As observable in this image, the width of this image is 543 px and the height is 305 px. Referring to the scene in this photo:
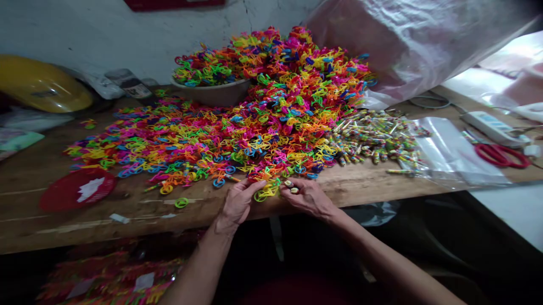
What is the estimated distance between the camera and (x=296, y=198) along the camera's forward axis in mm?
249

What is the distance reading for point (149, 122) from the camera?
517 millimetres

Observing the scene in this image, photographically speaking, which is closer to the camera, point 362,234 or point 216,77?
point 362,234

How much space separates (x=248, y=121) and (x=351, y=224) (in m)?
0.405

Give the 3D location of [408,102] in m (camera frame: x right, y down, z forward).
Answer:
(0.544, -0.264, 0.540)

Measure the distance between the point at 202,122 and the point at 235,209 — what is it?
0.423 m

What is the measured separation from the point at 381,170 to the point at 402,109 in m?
0.391

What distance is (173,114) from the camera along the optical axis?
53.7 cm

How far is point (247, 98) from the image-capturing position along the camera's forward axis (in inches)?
21.80

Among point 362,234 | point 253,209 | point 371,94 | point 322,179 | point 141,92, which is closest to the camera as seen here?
point 362,234

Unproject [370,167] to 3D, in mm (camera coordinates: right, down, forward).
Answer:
(274, 60, 382)

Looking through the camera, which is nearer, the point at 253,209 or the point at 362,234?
the point at 362,234

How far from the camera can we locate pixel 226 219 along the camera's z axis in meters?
0.223

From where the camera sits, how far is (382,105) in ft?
1.432

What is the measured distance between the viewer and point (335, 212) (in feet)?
0.773

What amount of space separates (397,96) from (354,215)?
647 millimetres

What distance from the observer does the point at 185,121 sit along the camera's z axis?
1.598 feet

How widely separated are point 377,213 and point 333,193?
0.413m

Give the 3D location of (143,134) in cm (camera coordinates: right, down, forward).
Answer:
(-44.8, -7.8, 45.6)

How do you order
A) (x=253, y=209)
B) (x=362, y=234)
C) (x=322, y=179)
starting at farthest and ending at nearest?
(x=322, y=179) → (x=253, y=209) → (x=362, y=234)

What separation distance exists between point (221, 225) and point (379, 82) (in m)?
0.658

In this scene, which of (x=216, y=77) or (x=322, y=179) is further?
(x=216, y=77)

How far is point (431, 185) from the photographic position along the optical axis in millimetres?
342
